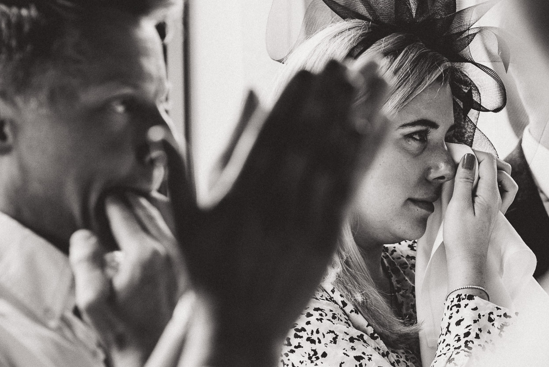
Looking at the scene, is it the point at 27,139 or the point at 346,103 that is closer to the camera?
the point at 346,103

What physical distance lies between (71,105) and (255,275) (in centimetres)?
42

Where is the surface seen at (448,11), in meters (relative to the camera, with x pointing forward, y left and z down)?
(1.96, -0.35, -0.34)

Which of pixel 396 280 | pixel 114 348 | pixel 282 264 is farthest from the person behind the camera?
pixel 396 280

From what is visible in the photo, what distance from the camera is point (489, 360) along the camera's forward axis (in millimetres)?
472

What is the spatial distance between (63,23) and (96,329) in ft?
0.95

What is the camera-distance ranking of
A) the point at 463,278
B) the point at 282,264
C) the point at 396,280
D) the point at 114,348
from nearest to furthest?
1. the point at 282,264
2. the point at 114,348
3. the point at 463,278
4. the point at 396,280

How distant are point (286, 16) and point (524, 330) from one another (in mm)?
1682

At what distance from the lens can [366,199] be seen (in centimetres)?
191

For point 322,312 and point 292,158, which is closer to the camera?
point 292,158

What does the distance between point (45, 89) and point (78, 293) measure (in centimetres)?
20

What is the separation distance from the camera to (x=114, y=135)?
96 cm

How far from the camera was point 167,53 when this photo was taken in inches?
102

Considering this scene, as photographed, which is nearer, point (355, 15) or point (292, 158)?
point (292, 158)

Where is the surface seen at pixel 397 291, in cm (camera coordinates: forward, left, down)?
(200, -25, 22)

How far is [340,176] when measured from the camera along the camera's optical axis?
0.60m

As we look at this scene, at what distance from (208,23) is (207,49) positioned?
0.21ft

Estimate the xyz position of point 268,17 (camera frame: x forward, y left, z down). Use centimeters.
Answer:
(225, 1, -37)

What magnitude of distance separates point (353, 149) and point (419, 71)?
1328mm

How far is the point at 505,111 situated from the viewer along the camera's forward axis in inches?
97.0

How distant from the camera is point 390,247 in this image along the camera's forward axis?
2153 mm

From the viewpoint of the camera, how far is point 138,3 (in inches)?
39.6

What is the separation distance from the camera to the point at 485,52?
2131 millimetres
